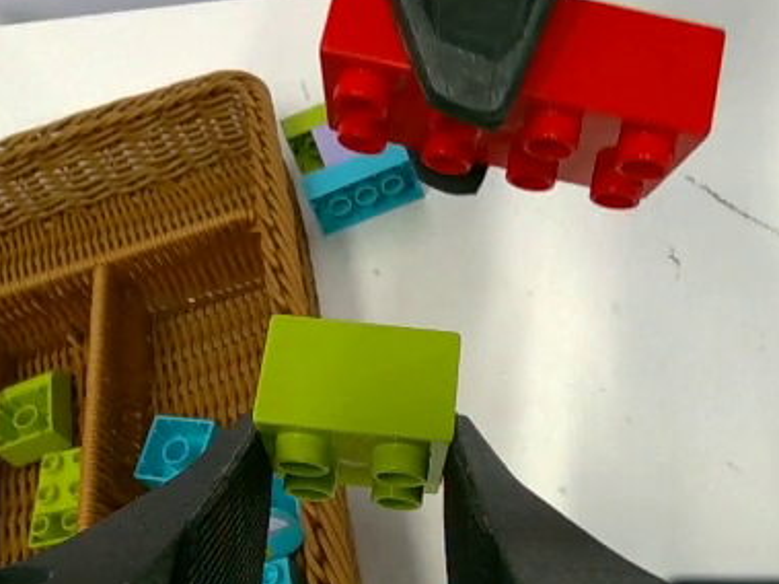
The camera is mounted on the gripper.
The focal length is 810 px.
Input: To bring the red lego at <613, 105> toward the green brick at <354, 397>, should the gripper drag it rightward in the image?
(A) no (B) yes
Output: A
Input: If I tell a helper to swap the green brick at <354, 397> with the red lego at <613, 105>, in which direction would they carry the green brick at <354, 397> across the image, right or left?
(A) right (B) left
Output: A
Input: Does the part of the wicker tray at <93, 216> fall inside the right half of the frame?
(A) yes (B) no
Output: B
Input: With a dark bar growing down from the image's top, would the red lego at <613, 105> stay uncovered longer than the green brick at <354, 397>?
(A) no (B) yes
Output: A
